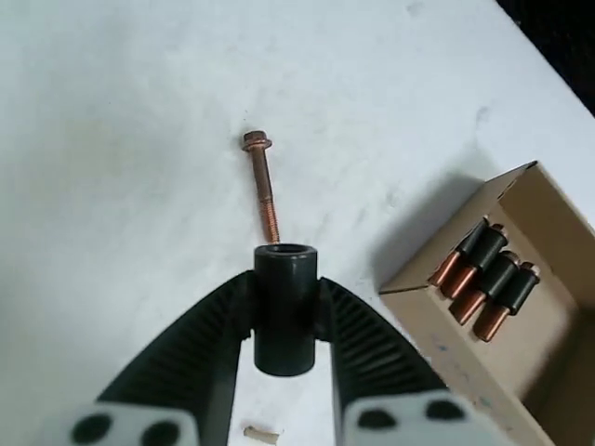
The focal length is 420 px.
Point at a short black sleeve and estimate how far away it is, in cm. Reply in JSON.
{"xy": [284, 321], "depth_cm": 12.2}
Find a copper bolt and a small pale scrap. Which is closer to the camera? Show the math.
Copper bolt: at (261, 181), depth ≈ 27.6 cm
Small pale scrap: at (261, 432), depth ≈ 24.2 cm
Comparison: 24.2 < 27.6
Closer to the camera: small pale scrap
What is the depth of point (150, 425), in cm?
7.1
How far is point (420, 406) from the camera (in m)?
0.077
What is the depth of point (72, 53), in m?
0.264
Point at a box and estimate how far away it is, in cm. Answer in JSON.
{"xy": [437, 325], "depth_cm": 25.6}
